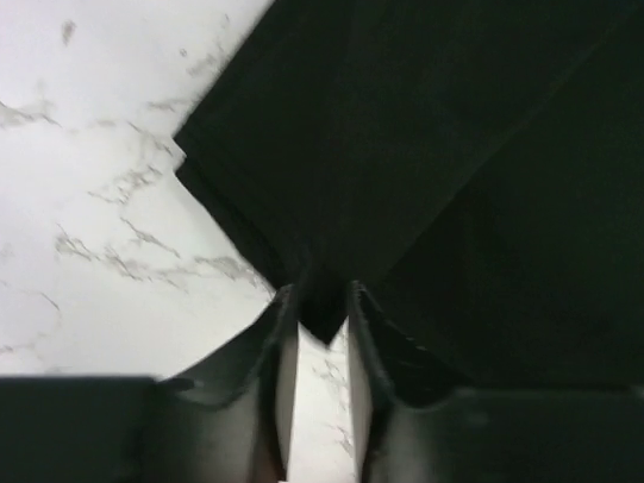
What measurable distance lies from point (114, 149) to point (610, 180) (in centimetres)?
24.1

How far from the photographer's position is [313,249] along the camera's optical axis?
231 mm

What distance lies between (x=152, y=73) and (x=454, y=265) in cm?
17.5

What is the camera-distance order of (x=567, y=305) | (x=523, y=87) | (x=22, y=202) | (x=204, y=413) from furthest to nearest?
(x=22, y=202) > (x=567, y=305) > (x=523, y=87) > (x=204, y=413)

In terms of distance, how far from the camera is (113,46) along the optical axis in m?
0.23

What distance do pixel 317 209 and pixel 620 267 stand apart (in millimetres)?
144

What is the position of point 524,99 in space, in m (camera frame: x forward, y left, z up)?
(0.202, -0.089, 0.062)

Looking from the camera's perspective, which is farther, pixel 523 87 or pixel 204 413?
pixel 523 87

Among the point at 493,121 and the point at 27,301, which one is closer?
the point at 493,121

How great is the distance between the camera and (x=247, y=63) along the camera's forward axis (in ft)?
0.72

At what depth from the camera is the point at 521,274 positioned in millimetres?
221

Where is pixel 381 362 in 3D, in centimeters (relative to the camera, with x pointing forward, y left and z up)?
(9.5, -1.2, -2.4)

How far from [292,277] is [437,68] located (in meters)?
0.12

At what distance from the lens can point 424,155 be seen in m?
0.21

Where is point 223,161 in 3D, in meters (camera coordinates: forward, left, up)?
(0.230, 0.049, 0.040)

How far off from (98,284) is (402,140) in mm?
186

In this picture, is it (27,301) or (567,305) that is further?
(27,301)

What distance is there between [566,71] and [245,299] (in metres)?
0.19

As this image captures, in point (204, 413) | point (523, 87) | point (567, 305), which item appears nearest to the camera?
point (204, 413)

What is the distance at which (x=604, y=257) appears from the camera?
0.21 metres

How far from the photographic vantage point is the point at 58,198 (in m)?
0.26

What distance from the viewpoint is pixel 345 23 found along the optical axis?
8.09 inches

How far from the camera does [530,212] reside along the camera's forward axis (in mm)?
214
